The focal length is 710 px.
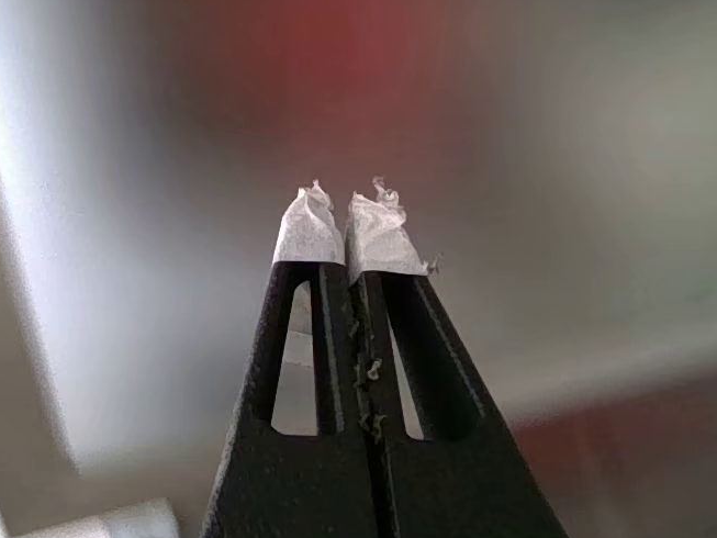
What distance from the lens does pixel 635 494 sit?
0.61 meters

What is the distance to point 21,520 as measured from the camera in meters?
0.28

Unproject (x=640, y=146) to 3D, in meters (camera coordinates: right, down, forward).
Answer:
(0.165, -0.073, 0.439)

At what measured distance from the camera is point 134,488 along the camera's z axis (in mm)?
297

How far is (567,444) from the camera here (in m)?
0.58

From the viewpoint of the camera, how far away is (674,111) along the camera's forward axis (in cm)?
42.9

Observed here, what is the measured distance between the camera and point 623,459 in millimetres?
591

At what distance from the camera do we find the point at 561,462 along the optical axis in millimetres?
597

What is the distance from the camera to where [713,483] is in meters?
0.60

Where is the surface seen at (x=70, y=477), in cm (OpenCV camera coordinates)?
(-12.1, 8.7, 28.9)

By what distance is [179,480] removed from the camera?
306mm
